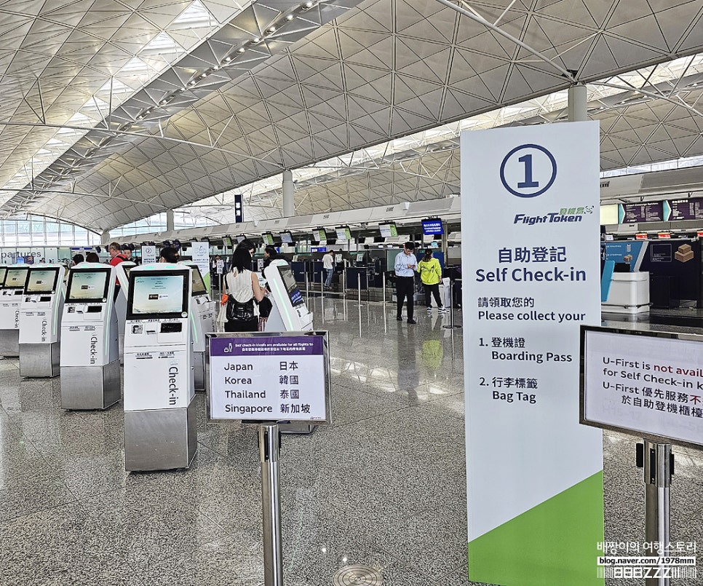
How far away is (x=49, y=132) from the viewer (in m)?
30.1

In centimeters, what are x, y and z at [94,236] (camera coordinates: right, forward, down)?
(-3233, 6788, -704)

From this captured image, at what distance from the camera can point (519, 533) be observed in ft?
9.00

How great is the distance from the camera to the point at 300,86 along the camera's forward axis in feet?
76.7

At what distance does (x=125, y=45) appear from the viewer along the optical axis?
18.7m

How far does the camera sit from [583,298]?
2594mm

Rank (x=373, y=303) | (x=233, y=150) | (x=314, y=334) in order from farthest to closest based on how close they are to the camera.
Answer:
1. (x=233, y=150)
2. (x=373, y=303)
3. (x=314, y=334)

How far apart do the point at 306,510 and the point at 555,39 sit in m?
16.8

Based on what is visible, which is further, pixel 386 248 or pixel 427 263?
pixel 386 248

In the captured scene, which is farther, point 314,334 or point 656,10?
point 656,10

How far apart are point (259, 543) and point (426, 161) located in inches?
1531

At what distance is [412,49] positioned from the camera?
19.0 meters

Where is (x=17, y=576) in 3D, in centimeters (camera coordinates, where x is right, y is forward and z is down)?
(-182, 295, 155)

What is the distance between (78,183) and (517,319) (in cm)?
5404

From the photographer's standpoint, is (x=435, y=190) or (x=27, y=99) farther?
(x=435, y=190)

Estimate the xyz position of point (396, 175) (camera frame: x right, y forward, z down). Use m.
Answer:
(3.62, 43.72, -9.54)

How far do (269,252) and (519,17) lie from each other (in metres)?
12.0

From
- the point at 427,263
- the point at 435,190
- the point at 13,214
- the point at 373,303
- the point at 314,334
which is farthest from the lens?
the point at 13,214

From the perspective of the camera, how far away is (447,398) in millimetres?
6387

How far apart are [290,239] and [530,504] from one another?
22814mm

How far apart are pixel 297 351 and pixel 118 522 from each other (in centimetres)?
212

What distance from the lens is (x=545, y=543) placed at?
2703 mm

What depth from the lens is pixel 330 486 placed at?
4000 millimetres
